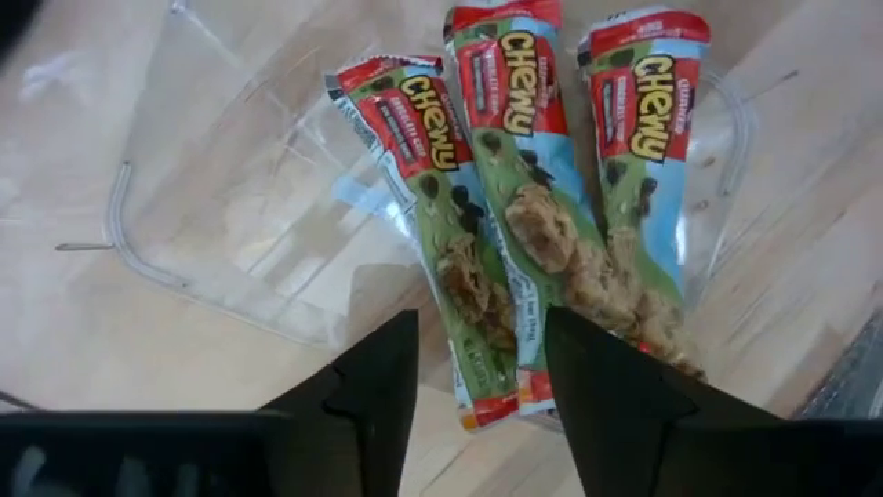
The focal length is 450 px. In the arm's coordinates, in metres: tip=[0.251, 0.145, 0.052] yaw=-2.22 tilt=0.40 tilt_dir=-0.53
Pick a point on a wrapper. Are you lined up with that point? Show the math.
Wrapper: pixel (388, 91)
Spot straight below the gripper: (482, 319)
Offset right in the picture ≈ -0.029 m
Offset up in the picture ≈ 0.071 m
Picture right, in the arm's axes = (cos(yaw), sin(yaw)) = (cos(-2.22), sin(-2.22)) = (-0.605, -0.797)
Picture up, in the arm's axes = (-sin(yaw), cos(yaw)) = (0.797, -0.605)
Move = offset right · picture right + offset up · picture up = -0.029 · (-0.605, -0.797) + 0.071 · (0.797, -0.605) = (0.074, -0.020) m
Target = tip + move = (0.251, 0.145) + (0.074, -0.020) = (0.325, 0.125) m
Length of the move = √(0.074² + (-0.020)²) = 0.077 m
Lined up (within 0.02 m)? 0.077 ≥ 0.02, so no
